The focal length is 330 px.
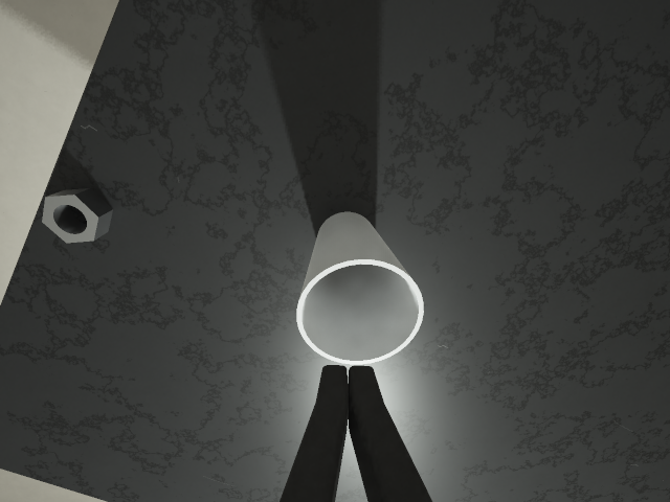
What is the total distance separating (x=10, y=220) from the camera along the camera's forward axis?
1153mm

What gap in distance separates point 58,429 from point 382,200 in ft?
1.49

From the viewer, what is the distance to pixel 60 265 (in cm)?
29.7

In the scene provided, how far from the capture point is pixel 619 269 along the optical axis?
1.060 ft

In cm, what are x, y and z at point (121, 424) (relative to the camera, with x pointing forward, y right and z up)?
(38.6, -24.9, -20.3)

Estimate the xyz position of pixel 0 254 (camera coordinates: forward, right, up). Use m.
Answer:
(1.205, -1.222, -0.013)

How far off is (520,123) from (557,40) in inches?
2.28

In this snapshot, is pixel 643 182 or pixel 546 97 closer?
pixel 546 97

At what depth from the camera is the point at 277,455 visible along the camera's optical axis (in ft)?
1.38

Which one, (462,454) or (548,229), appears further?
(462,454)

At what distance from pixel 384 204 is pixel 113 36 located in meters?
0.23

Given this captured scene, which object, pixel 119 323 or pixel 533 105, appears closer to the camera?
pixel 533 105

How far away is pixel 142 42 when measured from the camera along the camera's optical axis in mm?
228

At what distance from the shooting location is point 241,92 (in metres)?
0.24

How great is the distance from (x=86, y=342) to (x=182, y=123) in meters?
0.25

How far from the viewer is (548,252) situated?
0.31 metres

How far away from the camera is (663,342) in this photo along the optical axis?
36.6cm

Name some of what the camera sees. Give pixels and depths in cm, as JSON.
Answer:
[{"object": "cup", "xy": [357, 295], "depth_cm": 26.4}, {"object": "nut", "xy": [69, 223], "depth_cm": 27.1}]
